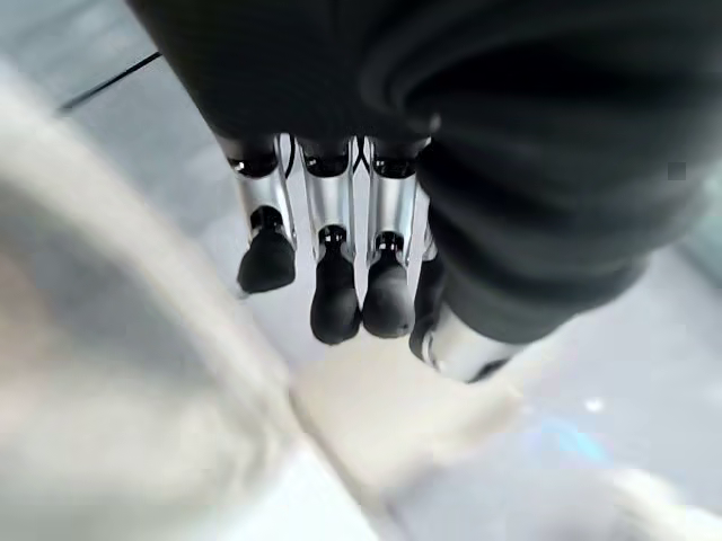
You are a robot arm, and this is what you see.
The spot at pixel (468, 210) — depth? Roughly is fine. About 64mm.
Is the separation between the spot at pixel (80, 173) and the camera under 650mm? Reply YES or NO. YES.
Identify the one closer to the camera: the spot at pixel (654, 503) or the spot at pixel (221, 88). The spot at pixel (221, 88).
Measure how far the spot at pixel (680, 130) and the spot at pixel (460, 357) are from each other. Roughly is fine. About 75mm.
Compute the depth of the spot at pixel (337, 130) in camera coordinates. Roughly is fine. About 76mm.
how far is the spot at pixel (654, 503) from the spot at pixel (221, 88) in real life
Roughly is fine. About 350mm.
